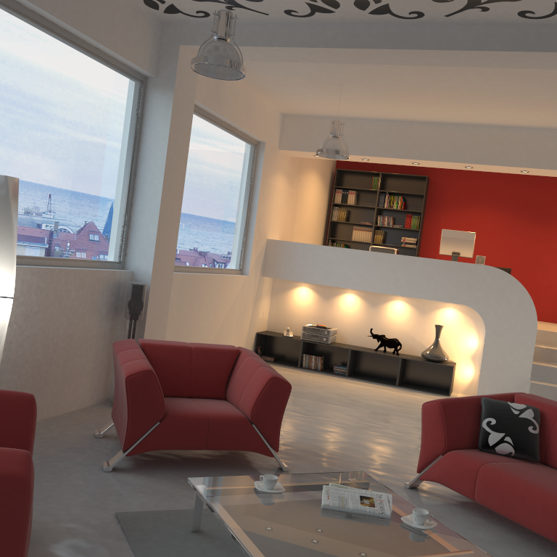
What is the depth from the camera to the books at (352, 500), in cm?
332.0
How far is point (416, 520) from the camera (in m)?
3.12
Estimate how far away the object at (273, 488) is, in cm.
335.9
